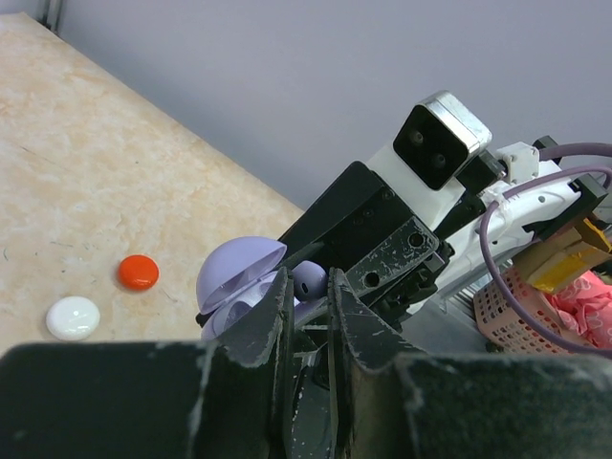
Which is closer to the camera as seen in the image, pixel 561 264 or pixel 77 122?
pixel 77 122

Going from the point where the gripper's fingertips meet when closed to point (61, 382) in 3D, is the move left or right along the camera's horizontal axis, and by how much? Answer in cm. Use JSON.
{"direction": "left", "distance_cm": 2.3}

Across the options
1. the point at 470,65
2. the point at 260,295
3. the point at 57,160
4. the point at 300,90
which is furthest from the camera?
the point at 300,90

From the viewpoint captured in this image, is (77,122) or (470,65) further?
(470,65)

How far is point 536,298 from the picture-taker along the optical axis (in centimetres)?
79.7

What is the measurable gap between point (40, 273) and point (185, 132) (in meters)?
0.403

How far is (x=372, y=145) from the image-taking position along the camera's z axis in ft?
2.431

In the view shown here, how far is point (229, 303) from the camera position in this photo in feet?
0.488

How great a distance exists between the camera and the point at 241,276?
5.87 inches

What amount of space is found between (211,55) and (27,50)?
0.303 m

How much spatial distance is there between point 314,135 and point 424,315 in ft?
1.478

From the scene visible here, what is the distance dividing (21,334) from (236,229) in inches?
13.26

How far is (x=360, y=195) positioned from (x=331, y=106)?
0.551m

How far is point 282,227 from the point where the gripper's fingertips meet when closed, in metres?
0.581

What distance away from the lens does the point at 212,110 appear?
0.771m

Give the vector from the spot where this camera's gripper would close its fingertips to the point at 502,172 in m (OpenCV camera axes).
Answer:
(0.101, -0.050, 0.048)

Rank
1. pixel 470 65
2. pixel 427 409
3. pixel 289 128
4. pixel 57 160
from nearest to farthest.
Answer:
pixel 427 409 → pixel 57 160 → pixel 470 65 → pixel 289 128

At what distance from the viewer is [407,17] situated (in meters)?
0.608

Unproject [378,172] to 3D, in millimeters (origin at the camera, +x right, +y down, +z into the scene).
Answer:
(41, -35, 230)

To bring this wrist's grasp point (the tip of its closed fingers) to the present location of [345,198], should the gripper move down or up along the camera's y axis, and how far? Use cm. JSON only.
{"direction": "up", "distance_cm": 3.7}

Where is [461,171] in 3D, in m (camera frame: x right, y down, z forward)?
(0.085, -0.033, 0.209)

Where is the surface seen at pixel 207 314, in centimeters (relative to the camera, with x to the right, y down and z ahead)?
(-4.2, 3.4, 15.2)

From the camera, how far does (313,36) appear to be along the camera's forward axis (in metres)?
0.654

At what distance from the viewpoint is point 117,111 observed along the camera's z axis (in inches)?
25.90

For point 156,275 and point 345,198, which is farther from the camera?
point 156,275

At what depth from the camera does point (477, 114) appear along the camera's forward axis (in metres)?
0.670

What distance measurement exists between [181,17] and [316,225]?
66.3 centimetres
